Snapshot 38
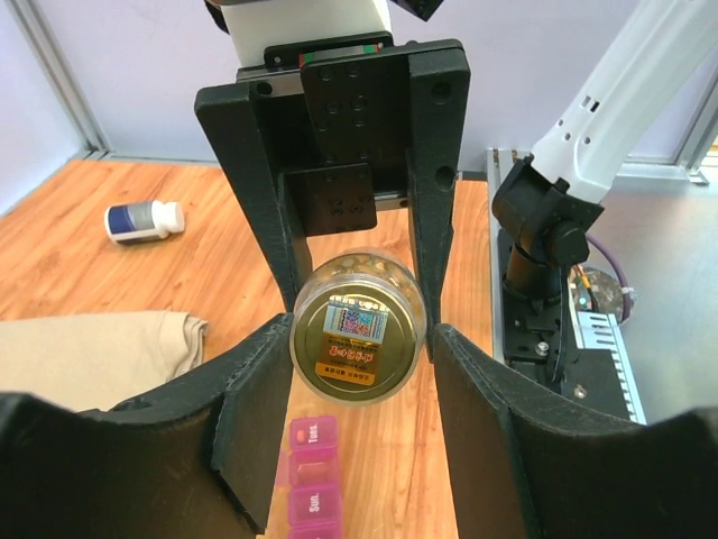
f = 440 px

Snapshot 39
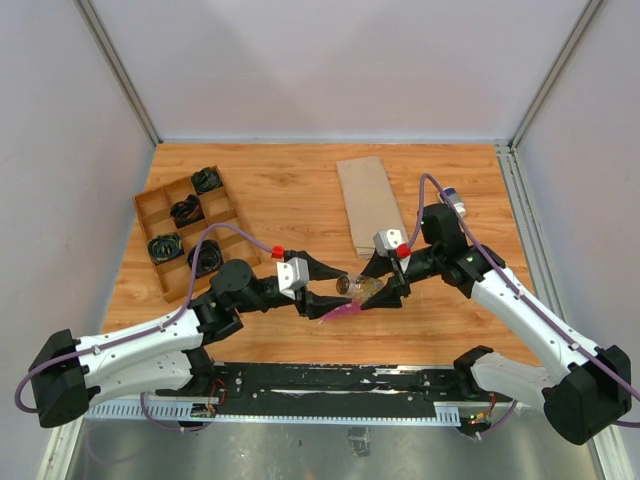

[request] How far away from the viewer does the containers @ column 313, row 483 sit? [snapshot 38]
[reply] 34.9 cm or so.
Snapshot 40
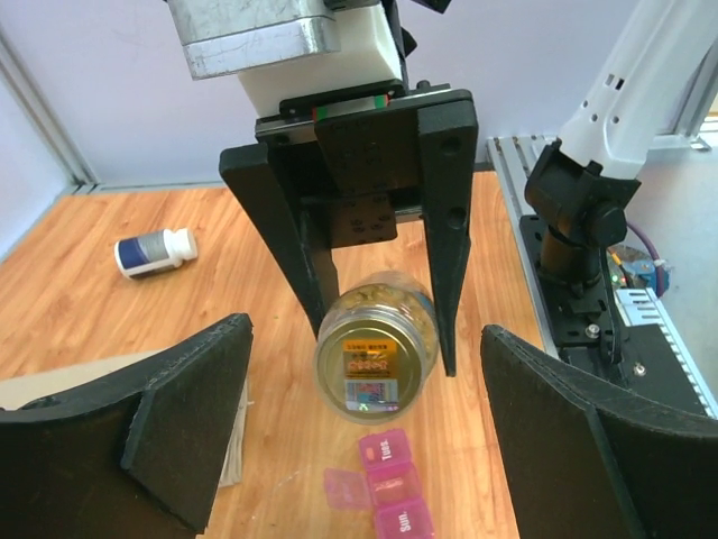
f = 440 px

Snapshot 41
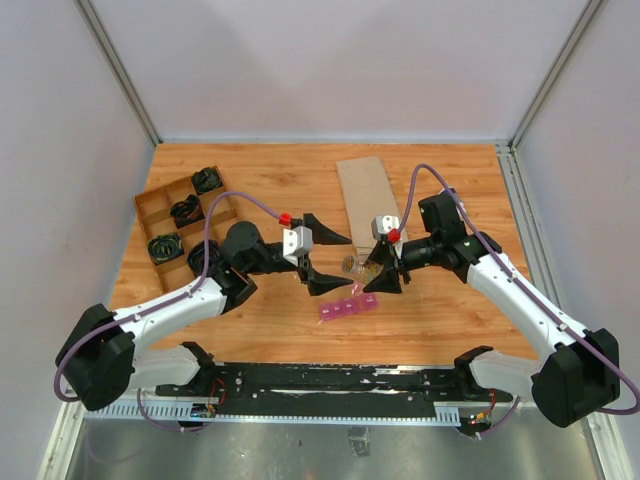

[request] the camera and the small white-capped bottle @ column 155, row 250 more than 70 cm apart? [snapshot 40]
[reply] No
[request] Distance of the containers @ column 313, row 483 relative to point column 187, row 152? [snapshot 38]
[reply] I get 69.0 cm.
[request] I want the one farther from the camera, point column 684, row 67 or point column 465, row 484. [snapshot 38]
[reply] My answer is point column 684, row 67.
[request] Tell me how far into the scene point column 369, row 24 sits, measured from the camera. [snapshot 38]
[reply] It's roughly 16.0 cm from the lens.
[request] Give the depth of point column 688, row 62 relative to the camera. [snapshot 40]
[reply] 31.8 cm.
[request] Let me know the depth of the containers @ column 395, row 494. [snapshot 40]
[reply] Maybe 33.7 cm.
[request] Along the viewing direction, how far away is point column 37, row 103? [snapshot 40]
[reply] Depth: 70.1 cm.
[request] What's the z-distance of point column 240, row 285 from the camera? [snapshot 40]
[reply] Estimated at 53.4 cm.
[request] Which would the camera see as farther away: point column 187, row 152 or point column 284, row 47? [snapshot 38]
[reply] Point column 187, row 152 is the more distant one.
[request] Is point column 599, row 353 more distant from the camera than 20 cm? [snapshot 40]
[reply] Yes
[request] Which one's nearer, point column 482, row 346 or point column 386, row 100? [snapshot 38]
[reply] point column 386, row 100
